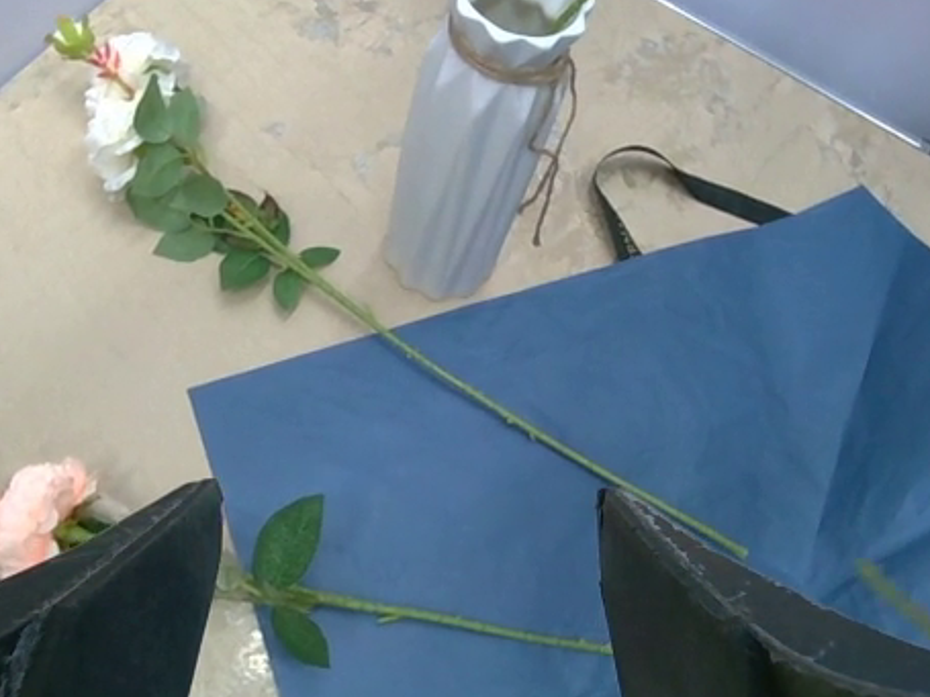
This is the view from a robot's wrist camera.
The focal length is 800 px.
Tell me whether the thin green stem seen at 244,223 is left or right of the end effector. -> Left, judging by the image.
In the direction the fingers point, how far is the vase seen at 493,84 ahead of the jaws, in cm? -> Roughly 28.0 cm ahead of the tips.
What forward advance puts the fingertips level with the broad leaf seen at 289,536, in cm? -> Something like 12.5 cm.
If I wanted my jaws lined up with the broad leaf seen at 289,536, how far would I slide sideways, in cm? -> It comes to 7.2 cm left.
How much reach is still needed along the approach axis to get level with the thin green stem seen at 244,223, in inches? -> I'd say 14.1 in.
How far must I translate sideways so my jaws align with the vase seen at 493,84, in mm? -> Just about 31 mm right.
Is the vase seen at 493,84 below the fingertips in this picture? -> No.
